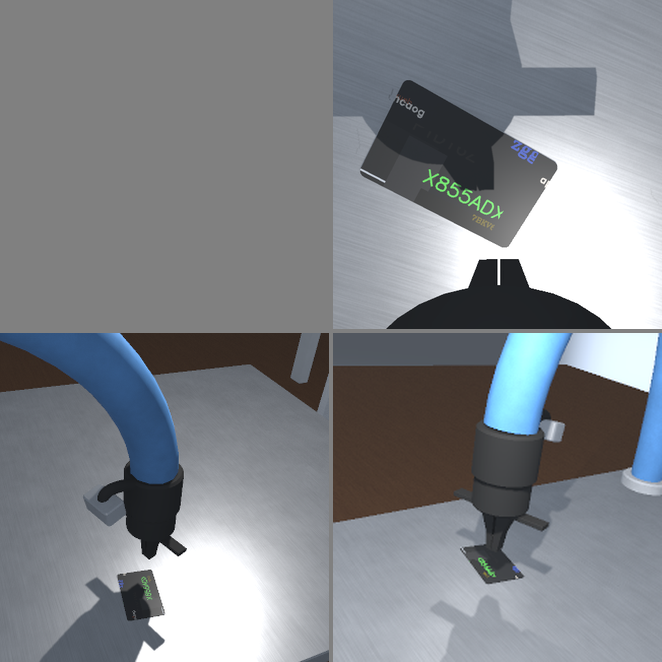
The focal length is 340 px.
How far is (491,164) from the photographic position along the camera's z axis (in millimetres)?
170

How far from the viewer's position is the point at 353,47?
157mm

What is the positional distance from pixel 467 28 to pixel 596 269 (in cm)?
14.2

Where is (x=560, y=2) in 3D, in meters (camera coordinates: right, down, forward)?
(0.028, -0.073, 0.152)

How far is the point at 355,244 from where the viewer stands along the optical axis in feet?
0.593

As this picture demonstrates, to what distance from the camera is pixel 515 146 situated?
168mm

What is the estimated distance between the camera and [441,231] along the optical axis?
0.179 m

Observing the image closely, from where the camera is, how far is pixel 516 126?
0.166m

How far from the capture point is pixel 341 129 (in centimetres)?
16.6

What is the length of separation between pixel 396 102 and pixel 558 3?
8.8 cm

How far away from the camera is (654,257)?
18.4 centimetres

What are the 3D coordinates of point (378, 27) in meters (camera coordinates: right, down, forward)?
(-0.054, -0.062, 0.155)

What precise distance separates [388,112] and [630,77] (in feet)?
0.385

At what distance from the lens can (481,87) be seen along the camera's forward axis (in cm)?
16.1

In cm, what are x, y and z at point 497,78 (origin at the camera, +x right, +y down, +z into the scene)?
(0.0, -4.1, 16.1)

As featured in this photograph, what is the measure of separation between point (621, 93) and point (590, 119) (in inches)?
0.74
